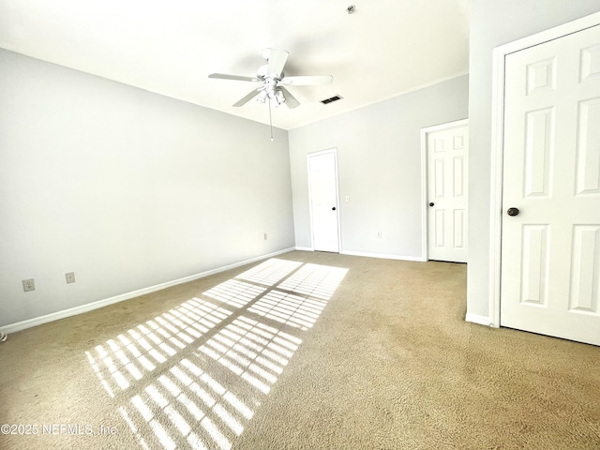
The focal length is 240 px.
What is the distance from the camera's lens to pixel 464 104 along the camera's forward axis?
3311 millimetres

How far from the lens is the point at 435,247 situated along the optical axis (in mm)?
3818

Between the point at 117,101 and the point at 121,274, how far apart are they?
7.02 feet

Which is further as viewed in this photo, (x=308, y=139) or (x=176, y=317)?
(x=308, y=139)

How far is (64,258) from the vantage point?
2.56 meters

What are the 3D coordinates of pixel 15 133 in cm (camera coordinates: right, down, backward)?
(-277, -89, -229)

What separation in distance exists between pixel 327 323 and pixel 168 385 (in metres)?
1.26

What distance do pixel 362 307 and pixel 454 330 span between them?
2.59ft

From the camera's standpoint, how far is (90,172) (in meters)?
2.71

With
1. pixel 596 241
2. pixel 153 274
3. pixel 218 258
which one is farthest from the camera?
pixel 218 258

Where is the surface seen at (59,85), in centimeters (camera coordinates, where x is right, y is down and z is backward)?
(-258, -149, -252)

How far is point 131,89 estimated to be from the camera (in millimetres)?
3025

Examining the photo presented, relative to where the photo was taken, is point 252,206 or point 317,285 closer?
point 317,285

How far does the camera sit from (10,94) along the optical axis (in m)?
2.27

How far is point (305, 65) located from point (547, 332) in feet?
11.1

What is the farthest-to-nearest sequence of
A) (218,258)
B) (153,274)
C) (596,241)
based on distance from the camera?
1. (218,258)
2. (153,274)
3. (596,241)

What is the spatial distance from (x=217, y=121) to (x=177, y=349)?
3456mm

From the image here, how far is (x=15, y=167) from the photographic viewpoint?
7.51 ft

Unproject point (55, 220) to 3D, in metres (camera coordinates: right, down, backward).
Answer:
(-2.60, -0.04, -2.51)

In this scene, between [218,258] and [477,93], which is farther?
[218,258]

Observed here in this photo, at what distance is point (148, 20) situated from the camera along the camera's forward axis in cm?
202

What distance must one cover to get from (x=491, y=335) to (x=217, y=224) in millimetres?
3679

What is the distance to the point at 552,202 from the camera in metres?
1.62
